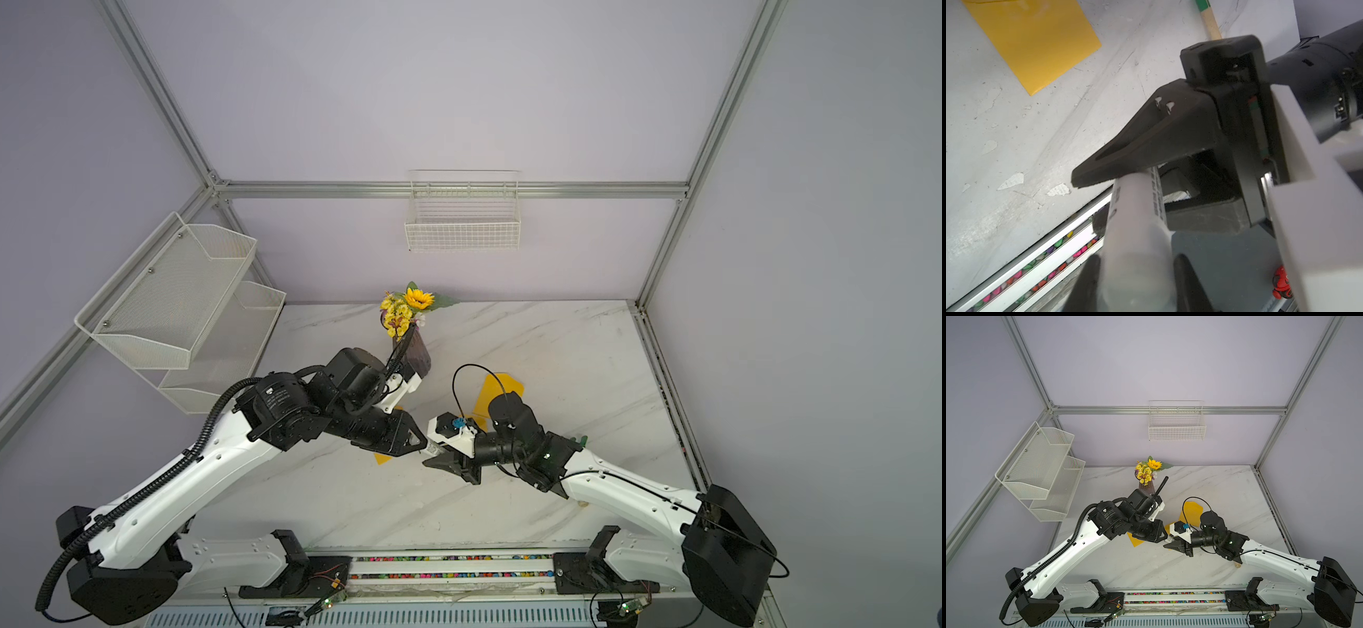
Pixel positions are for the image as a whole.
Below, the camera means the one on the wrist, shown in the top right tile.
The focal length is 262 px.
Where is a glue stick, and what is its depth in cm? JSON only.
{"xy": [1136, 215], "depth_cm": 9.7}
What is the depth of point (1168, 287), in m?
0.078
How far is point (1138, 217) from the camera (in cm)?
9.5
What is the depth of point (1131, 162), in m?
0.127
